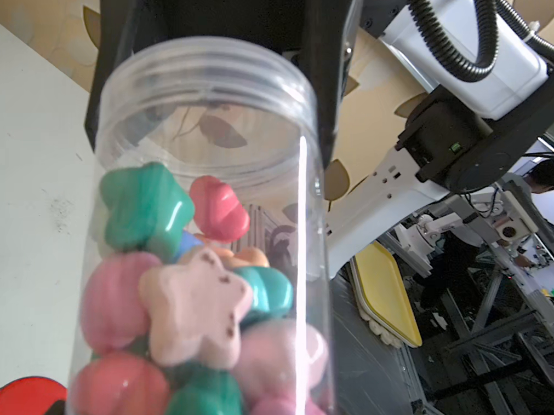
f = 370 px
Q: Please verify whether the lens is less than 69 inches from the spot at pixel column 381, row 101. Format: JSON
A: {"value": true}
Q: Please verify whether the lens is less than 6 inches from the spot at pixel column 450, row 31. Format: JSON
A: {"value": false}
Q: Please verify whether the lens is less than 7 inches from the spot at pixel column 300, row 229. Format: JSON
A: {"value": true}
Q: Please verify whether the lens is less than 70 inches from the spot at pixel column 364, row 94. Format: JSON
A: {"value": true}
